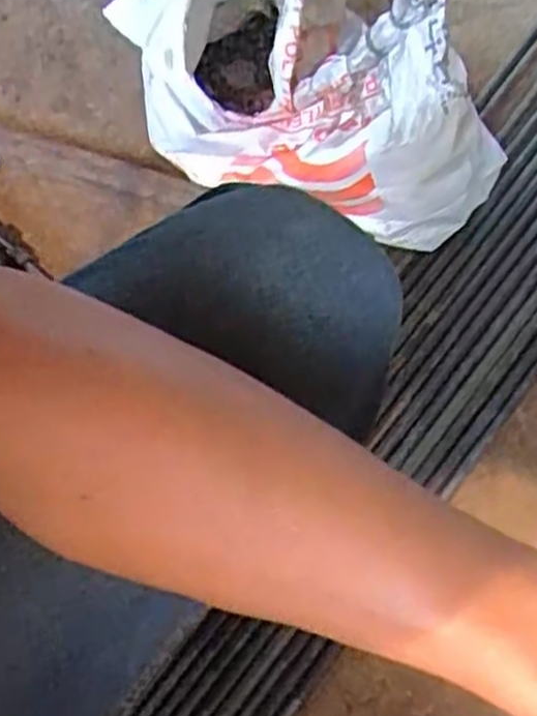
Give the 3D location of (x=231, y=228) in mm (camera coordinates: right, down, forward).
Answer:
(-15, -52, 324)

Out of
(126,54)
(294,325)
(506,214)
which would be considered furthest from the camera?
(126,54)

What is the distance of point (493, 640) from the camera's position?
25.1 centimetres

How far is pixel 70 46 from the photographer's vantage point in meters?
0.902

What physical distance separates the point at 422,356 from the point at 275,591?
0.511 meters

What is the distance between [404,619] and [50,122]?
776 millimetres

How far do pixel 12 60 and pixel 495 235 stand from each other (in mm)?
585

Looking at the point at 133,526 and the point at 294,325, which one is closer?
the point at 133,526

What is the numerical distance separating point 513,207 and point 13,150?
0.522 m

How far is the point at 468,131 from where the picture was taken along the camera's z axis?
67.6cm

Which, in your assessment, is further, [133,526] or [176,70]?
[176,70]

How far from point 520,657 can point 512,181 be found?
653 millimetres

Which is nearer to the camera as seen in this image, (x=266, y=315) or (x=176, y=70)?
(x=266, y=315)

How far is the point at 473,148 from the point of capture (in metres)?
0.692

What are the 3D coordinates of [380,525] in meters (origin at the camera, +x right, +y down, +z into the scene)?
(0.035, 0.053, 0.257)

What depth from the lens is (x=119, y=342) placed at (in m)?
0.256

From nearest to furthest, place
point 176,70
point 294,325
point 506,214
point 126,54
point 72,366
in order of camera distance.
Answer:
point 72,366
point 294,325
point 176,70
point 506,214
point 126,54

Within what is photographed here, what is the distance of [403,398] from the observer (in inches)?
28.66

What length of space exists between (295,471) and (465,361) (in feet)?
1.706

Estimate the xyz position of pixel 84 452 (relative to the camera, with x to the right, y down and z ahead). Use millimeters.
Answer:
(-54, 28, 238)

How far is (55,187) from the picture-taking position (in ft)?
2.794

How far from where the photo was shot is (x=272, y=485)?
250 millimetres

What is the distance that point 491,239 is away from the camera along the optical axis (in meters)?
0.790
